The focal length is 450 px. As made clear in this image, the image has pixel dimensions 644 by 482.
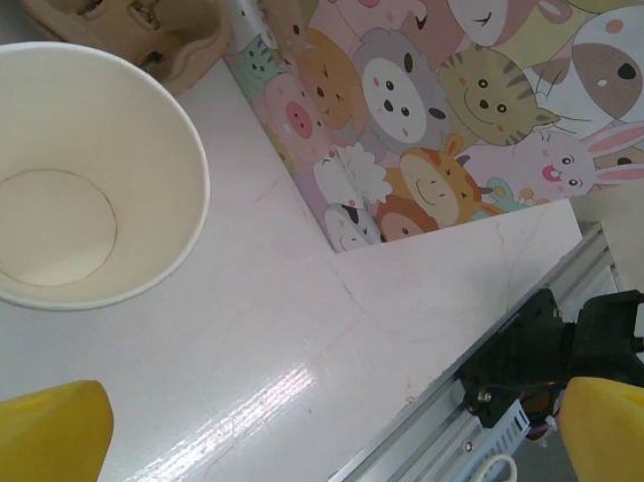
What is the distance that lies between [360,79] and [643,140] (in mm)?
144

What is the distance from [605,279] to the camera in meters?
0.667

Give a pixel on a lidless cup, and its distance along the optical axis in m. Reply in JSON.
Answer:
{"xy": [70, 179], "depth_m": 0.237}

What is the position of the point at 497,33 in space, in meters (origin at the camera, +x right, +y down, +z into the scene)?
(0.076, -0.089, 0.191)

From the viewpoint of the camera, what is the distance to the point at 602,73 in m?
0.173

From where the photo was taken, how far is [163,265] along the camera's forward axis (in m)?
0.161

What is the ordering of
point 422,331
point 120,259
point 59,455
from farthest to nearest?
point 422,331
point 120,259
point 59,455

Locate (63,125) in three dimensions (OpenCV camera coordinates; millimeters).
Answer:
(-110, -49, 191)

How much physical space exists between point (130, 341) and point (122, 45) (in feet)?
0.628

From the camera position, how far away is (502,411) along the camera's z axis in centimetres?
46.2

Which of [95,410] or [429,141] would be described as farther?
[429,141]

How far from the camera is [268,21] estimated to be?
0.292m

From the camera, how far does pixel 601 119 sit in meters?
0.182

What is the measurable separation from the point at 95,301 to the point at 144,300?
0.152m

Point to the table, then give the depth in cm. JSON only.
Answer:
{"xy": [304, 340], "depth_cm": 34.9}

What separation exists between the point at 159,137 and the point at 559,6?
0.165 m

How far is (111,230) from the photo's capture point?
0.245m

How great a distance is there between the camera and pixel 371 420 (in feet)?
1.229

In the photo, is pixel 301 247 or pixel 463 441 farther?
pixel 463 441
